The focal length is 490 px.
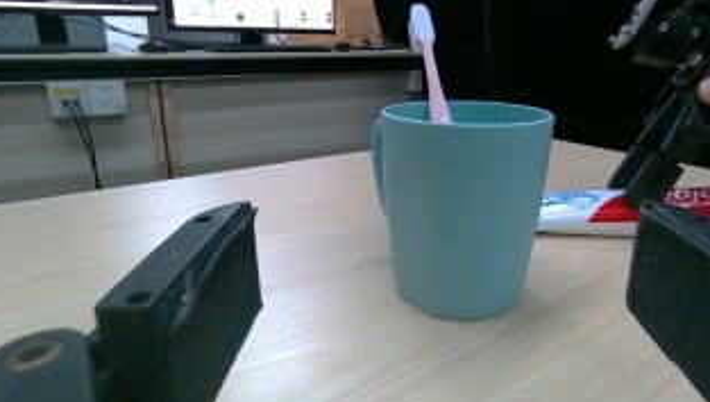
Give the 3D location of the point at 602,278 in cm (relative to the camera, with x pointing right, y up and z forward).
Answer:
(14.8, -4.6, 28.3)

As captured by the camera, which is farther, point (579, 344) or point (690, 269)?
point (579, 344)

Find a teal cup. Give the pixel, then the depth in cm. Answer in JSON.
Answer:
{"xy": [466, 207], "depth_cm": 22.1}

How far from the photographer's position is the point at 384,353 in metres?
0.223

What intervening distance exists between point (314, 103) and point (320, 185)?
3.844ft

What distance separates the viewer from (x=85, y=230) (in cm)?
37.9

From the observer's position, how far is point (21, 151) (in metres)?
1.223

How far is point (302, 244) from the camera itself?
34.4cm

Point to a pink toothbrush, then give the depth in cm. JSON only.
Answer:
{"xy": [432, 62], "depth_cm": 28.9}

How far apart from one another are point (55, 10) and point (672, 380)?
176.1cm

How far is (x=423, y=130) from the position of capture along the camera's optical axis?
215 mm

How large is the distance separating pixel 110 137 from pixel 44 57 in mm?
322

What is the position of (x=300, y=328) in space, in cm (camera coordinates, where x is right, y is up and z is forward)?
(-2.6, -6.3, 24.6)

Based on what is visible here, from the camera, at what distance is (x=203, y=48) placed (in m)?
1.342

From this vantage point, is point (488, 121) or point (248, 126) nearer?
point (488, 121)

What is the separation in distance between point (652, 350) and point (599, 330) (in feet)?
0.079

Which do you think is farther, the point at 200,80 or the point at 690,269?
the point at 200,80

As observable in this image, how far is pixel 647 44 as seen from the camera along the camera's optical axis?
1.041ft

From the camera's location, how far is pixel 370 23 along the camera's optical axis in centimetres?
211.0
